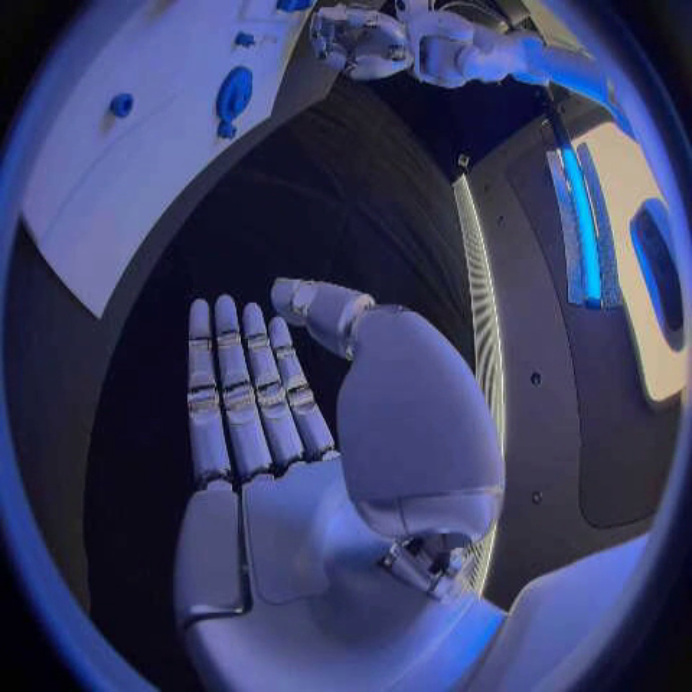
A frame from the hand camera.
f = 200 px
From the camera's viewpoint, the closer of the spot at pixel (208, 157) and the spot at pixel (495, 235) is the spot at pixel (208, 157).
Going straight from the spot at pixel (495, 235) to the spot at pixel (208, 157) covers 2399 millimeters.
